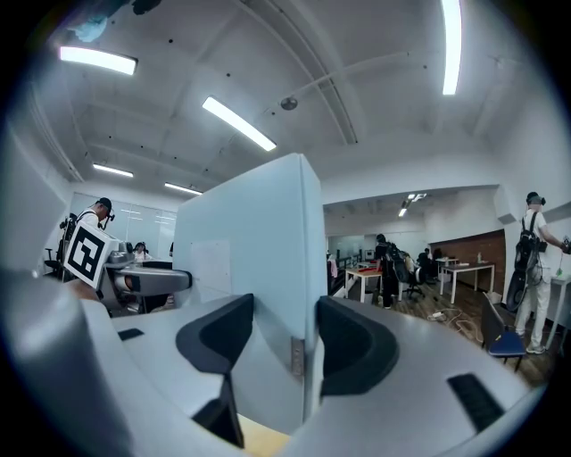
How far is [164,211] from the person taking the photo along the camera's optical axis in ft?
12.67

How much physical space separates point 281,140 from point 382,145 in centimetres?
219.5

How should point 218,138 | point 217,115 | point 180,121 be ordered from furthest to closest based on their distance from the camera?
point 218,138, point 180,121, point 217,115

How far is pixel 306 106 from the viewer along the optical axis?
1895 millimetres

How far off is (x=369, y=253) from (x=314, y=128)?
557.0cm

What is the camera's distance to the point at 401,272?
7.189ft

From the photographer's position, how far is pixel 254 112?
2.03 m

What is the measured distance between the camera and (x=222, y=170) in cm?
403.1

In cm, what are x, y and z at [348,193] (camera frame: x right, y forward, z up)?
(118.2, 246.6, 71.1)

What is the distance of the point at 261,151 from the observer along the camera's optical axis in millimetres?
3201

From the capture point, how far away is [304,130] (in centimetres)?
247.1

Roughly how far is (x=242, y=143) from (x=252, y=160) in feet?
2.35

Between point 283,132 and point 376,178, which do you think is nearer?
point 376,178

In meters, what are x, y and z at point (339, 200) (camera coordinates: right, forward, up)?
(1.023, 2.555, 0.579)

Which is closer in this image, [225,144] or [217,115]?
[217,115]

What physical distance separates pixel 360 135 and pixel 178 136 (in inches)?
165.94

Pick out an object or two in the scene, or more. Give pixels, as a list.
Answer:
- folder [254, 260]

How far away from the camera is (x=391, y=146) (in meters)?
2.01
